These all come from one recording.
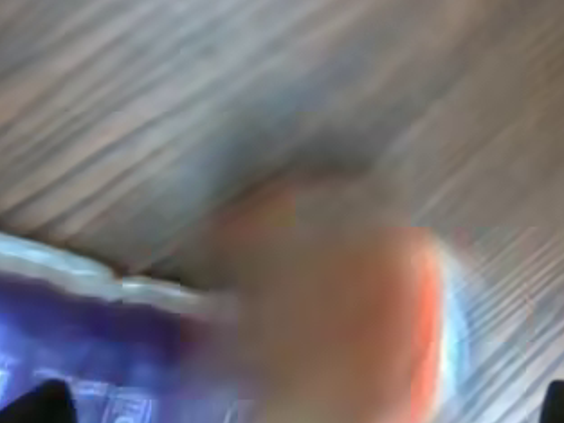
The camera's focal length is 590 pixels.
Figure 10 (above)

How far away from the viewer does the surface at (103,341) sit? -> roughly 13.6 centimetres
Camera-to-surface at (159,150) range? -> roughly 18.1 centimetres
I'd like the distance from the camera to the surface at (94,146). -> roughly 18.0 centimetres
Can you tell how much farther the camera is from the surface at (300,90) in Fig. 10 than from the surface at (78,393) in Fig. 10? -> roughly 4.9 centimetres
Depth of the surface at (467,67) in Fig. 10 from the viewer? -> roughly 18.3 centimetres
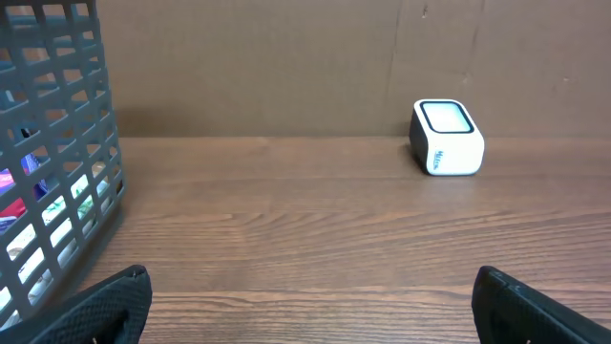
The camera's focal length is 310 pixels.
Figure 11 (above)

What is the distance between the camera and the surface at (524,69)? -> roughly 58.1 centimetres
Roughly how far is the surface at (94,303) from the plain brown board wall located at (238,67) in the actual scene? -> roughly 56.6 centimetres
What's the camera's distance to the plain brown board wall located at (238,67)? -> roughly 58.2 centimetres
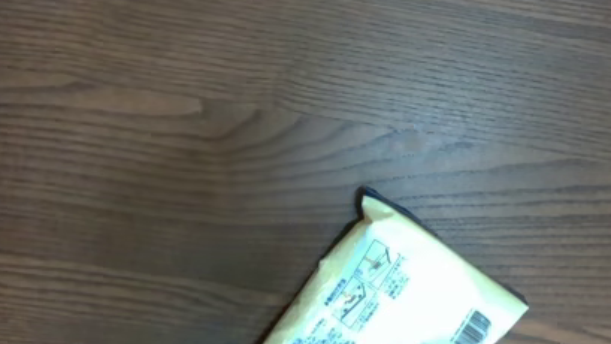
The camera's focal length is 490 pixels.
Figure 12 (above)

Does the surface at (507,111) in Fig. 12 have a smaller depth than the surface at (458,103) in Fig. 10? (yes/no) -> no
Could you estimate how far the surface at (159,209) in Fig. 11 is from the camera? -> roughly 41.2 centimetres
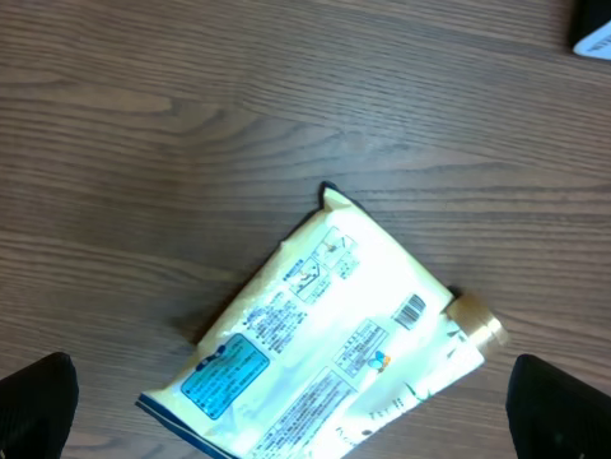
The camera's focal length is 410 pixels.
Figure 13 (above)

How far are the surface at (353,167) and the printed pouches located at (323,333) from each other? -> roughly 13.0 centimetres
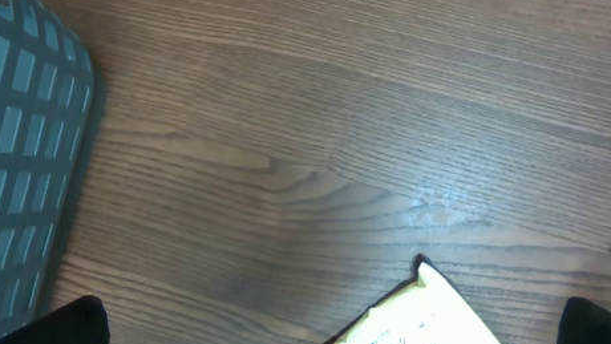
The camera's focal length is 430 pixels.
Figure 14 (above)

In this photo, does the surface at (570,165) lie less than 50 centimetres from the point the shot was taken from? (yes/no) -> yes
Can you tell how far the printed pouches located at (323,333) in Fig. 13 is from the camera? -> roughly 31.0 centimetres
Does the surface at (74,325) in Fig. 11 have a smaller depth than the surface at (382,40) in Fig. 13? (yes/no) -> yes
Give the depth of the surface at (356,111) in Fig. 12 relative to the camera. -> roughly 33.8 centimetres
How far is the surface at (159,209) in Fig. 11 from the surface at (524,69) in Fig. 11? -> roughly 67.8 centimetres
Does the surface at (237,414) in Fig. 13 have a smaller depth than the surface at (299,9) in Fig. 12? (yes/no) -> yes
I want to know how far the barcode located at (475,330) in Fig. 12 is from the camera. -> roughly 29.6 centimetres
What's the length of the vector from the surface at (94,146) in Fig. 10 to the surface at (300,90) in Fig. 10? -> roughly 6.5 centimetres
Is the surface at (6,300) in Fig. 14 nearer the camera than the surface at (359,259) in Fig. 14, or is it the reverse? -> the surface at (6,300) in Fig. 14
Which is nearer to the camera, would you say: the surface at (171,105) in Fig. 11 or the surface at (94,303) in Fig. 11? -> the surface at (94,303) in Fig. 11
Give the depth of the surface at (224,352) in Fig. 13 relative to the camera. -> roughly 30.0 centimetres
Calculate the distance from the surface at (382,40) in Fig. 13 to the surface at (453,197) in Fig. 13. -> roughly 13.5 centimetres
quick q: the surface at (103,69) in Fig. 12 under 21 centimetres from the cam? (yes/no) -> no
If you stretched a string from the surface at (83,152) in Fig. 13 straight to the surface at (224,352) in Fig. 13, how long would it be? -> roughly 18.7 centimetres
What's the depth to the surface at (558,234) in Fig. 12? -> roughly 33.4 centimetres
